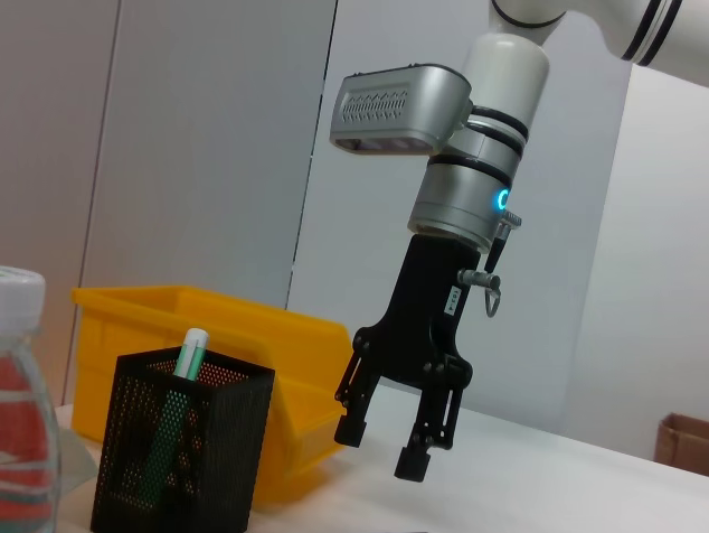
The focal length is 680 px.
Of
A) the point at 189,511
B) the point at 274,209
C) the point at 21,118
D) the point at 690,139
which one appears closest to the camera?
the point at 189,511

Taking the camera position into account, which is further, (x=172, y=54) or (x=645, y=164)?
(x=645, y=164)

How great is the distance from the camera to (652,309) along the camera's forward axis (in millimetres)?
2640

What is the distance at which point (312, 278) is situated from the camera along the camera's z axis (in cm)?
101.1

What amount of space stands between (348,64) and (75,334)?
1.822 ft

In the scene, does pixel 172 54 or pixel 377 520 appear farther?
pixel 172 54

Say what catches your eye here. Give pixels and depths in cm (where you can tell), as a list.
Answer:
- green glue stick [189,361]: 45.2 cm
- black mesh pen holder [180,458]

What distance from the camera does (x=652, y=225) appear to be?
8.549 feet

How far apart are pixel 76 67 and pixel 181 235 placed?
0.225 metres

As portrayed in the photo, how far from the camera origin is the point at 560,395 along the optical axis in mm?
897

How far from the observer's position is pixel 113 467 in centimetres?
40.8

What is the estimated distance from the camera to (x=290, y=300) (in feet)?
3.358

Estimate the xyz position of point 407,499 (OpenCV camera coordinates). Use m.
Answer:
(0.043, 0.191, 0.559)

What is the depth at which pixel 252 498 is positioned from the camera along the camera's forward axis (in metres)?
0.455

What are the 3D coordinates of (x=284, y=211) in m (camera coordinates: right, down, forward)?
(-0.099, -0.079, 0.966)

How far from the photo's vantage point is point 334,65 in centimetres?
99.0

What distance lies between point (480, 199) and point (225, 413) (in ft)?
0.679

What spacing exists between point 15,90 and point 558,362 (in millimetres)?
693
